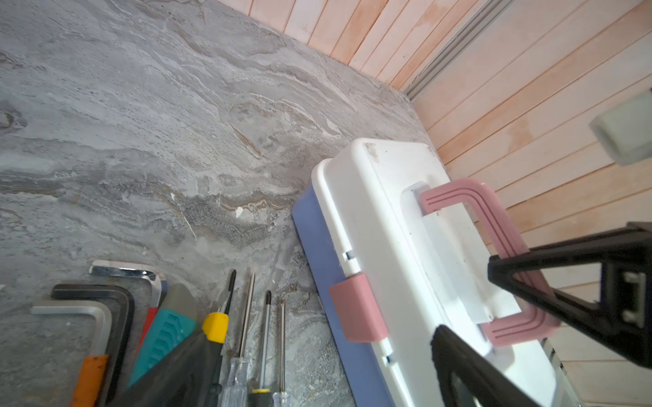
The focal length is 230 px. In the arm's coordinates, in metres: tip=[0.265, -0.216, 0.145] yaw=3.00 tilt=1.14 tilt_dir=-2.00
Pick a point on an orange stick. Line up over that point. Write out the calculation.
Orange stick: at (90, 376)
Where the gripper would land: (230, 358)
Error right in the picture ≈ -0.085 m
Error up in the picture ≈ -0.011 m
Picture right, in the arm's axes = (cos(yaw), sin(yaw)) = (cos(3.00), sin(3.00)) = (-0.990, 0.141)
Picture up, in the arm's axes = (-sin(yaw), cos(yaw)) = (-0.141, -0.990)
Move = error right × picture right + error up × picture up = -0.085 × (-0.990, 0.141) + (-0.011) × (-0.141, -0.990) = (0.086, -0.001) m
New position = tip + move = (0.265, -0.216) + (0.086, -0.001) = (0.351, -0.217) m
Distance to move = √(0.086² + (-0.001)²) = 0.086 m
Lined up already (within 0.02 m)? 0.086 ≥ 0.02, so no
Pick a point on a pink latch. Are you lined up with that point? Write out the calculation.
Pink latch: at (356, 312)
Where the gripper would land: (230, 358)
Error right in the picture ≈ 0.079 m
Error up in the picture ≈ 0.029 m
Picture right, in the arm's axes = (cos(yaw), sin(yaw)) = (cos(3.00), sin(3.00)) = (-0.990, 0.141)
Picture up, in the arm's axes = (-sin(yaw), cos(yaw)) = (-0.141, -0.990)
Move = error right × picture right + error up × picture up = 0.079 × (-0.990, 0.141) + 0.029 × (-0.141, -0.990) = (-0.082, -0.018) m
New position = tip + move = (0.265, -0.216) + (-0.082, -0.018) = (0.183, -0.234) m
Distance to move = √((-0.082)² + (-0.018)²) = 0.084 m
Lined up (within 0.02 m)? 0.084 ≥ 0.02, so no
